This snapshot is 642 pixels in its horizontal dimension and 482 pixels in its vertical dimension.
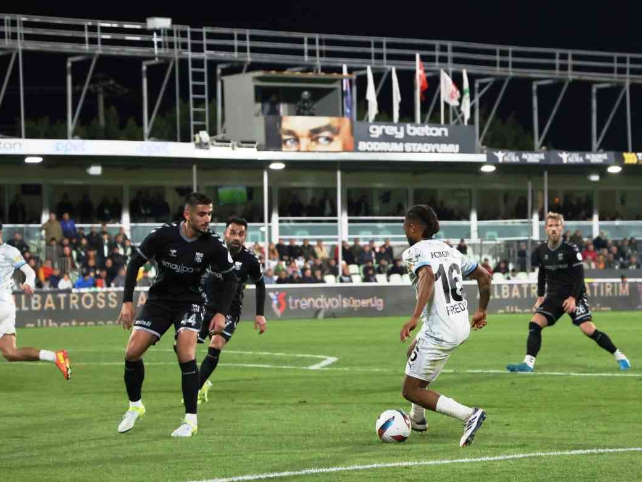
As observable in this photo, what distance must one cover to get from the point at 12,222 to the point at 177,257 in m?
34.9

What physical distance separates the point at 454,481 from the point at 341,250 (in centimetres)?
3335

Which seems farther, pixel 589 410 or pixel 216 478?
pixel 589 410

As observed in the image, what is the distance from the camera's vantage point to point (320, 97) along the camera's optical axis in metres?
47.2

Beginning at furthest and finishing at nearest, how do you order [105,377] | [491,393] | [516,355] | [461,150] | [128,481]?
[461,150] → [516,355] → [105,377] → [491,393] → [128,481]

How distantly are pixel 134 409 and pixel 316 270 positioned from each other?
97.5 feet

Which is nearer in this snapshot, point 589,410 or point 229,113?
point 589,410

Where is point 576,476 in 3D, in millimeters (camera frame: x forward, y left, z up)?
(7959, -1730, -1598)

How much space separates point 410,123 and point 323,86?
3831 millimetres

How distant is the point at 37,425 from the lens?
11.5 metres

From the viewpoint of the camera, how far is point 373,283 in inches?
1472

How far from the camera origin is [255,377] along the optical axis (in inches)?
667

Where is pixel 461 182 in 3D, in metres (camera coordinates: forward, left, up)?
(51.92, -6.16, 2.56)

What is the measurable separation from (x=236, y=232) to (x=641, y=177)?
1734 inches

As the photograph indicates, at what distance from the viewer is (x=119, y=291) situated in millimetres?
34442

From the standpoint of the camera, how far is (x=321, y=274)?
134 ft

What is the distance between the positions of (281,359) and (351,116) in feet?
90.5

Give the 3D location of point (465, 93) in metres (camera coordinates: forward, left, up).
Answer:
(48.87, -5.98, 6.08)

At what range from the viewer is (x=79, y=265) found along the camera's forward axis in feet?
123

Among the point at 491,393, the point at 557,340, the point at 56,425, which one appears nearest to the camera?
the point at 56,425

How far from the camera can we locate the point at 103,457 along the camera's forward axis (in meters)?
9.19

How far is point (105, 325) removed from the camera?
111ft
